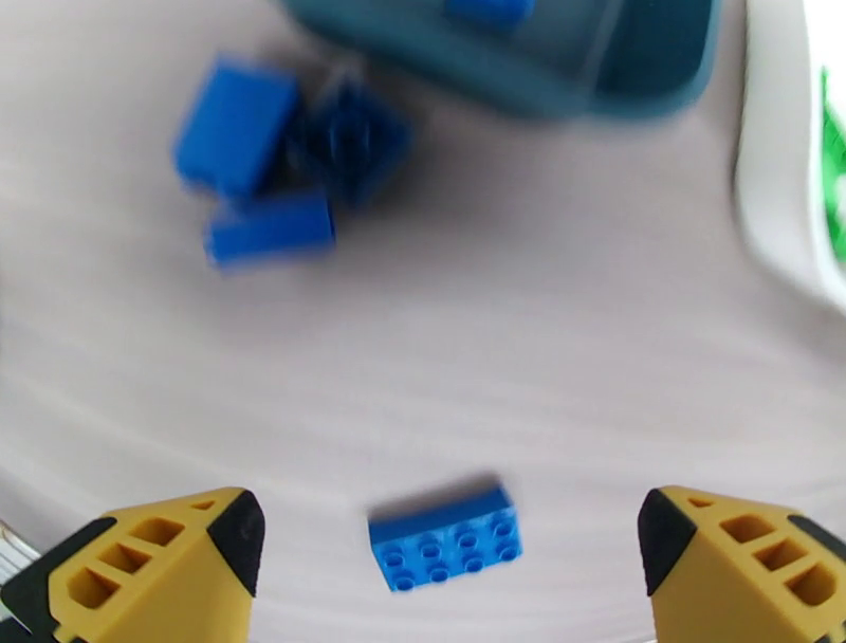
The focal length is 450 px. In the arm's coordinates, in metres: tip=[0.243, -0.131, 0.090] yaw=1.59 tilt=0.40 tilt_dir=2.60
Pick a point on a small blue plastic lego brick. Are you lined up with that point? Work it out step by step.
Small blue plastic lego brick: at (465, 536)
Going straight down, the gripper lands at: (391, 406)
Error right in the picture ≈ 0.026 m
Error up in the picture ≈ -0.054 m
Picture right, in the arm's axes = (cos(yaw), sin(yaw)) = (cos(1.59), sin(1.59)) = (-0.019, 1.000)
Picture up, in the arm's axes = (-sin(yaw), cos(yaw)) = (-1.000, -0.019)
Move = error right × picture right + error up × picture up = 0.026 × (-0.019, 1.000) + (-0.054) × (-1.000, -0.019) = (0.054, 0.027) m
Target = tip + move = (0.243, -0.131) + (0.054, 0.027) = (0.297, -0.104) m
Distance to move = √(0.054² + 0.027²) = 0.060 m
Lined up (within 0.02 m)? 0.060 ≥ 0.02, so no
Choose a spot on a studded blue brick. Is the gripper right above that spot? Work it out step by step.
Studded blue brick: at (503, 14)
Going straight down, the gripper lands at: (391, 406)
Error right in the picture ≈ 0.039 m
Error up in the picture ≈ 0.154 m
Picture right, in the arm's axes = (cos(yaw), sin(yaw)) = (cos(1.59), sin(1.59)) = (-0.019, 1.000)
Picture up, in the arm's axes = (-sin(yaw), cos(yaw)) = (-1.000, -0.019)
Move = error right × picture right + error up × picture up = 0.039 × (-0.019, 1.000) + 0.154 × (-1.000, -0.019) = (-0.155, 0.036) m
Target = tip + move = (0.243, -0.131) + (-0.155, 0.036) = (0.088, -0.095) m
Distance to move = √((-0.155)² + 0.036²) = 0.159 m
Lined up (within 0.02 m)? 0.159 ≥ 0.02, so no
